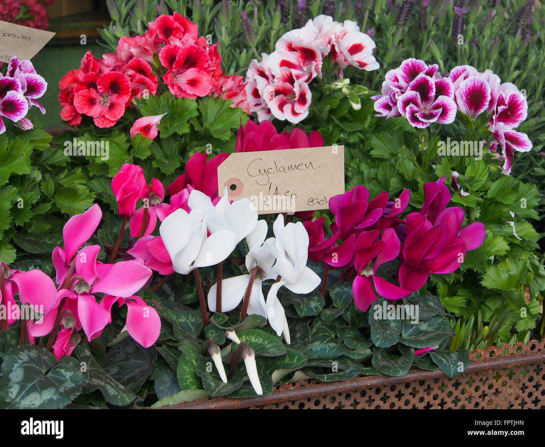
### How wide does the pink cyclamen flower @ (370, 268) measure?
4.4 cm

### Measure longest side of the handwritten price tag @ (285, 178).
10.0 cm

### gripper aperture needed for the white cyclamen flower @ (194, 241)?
5.1 cm

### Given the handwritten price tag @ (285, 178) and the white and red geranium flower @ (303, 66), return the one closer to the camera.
the handwritten price tag

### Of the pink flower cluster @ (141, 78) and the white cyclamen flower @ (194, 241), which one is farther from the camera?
the pink flower cluster

